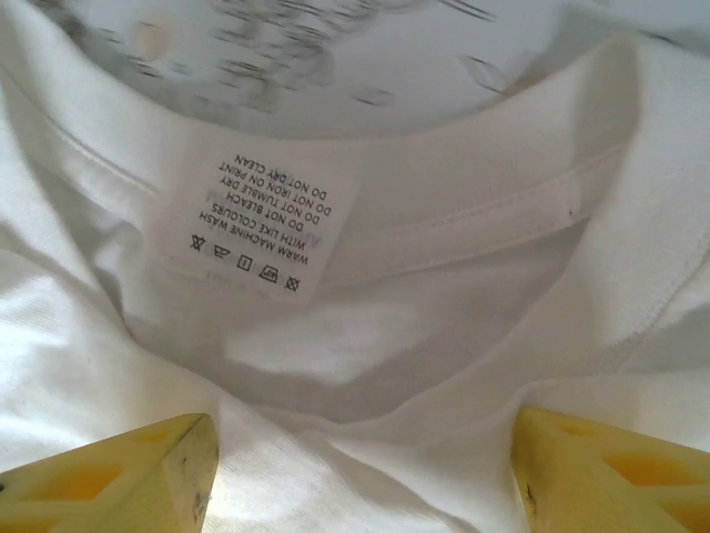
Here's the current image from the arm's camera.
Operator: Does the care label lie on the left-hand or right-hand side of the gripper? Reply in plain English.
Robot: For alignment with the care label, the direction of travel is left.
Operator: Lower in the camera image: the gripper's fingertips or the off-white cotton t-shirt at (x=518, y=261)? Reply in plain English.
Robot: The gripper's fingertips are lower in the camera image.
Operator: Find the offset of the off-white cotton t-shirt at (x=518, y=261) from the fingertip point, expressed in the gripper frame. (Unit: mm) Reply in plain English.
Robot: Using the gripper's own axes, the move from the fingertips to the off-white cotton t-shirt is 34 mm right, 32 mm up and 17 mm forward.
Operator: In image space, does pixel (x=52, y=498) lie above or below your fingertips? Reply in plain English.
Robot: Pixel (x=52, y=498) appears below the fingertips in the picture.
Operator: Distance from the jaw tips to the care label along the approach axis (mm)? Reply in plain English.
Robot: Depth-wise, along the approach, the care label lies in front of the fingers by 27 mm.
